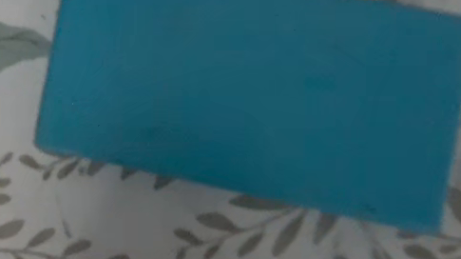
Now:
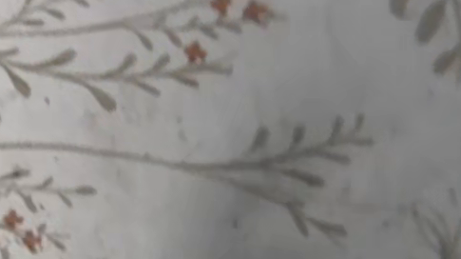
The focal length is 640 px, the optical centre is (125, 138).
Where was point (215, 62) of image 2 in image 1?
out of view
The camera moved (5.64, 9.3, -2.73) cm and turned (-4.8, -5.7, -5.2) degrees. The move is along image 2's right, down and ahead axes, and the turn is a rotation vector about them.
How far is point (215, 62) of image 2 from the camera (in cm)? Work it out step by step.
Same point in image 1: out of view, so can't triangulate
Depth ≈ 12.6 cm
